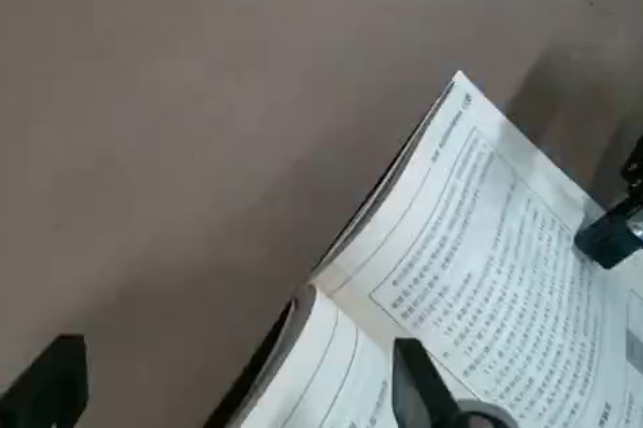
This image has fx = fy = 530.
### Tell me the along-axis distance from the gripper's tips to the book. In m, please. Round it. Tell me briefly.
0.10 m along the approach axis.

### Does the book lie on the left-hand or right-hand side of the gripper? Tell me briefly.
Looks like right.

